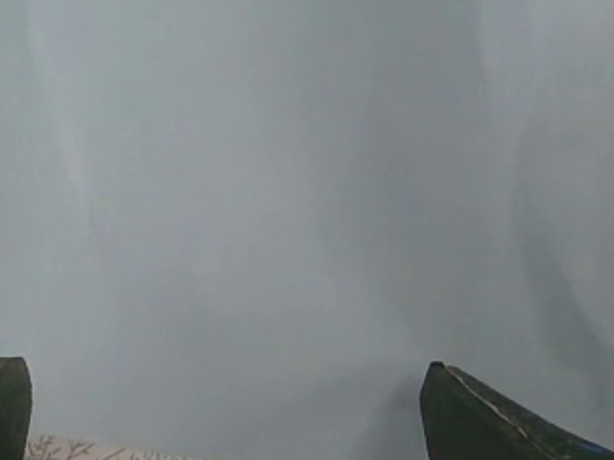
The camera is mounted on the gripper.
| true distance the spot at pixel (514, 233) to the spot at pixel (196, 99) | 3 inches |
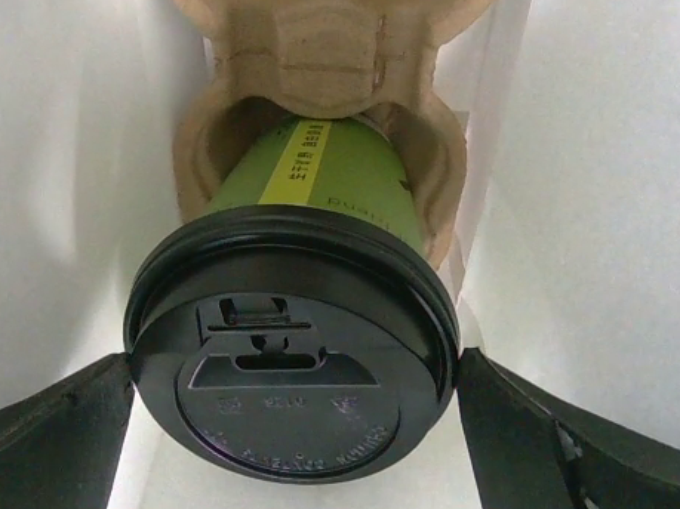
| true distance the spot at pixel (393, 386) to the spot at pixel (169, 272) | 2 inches |
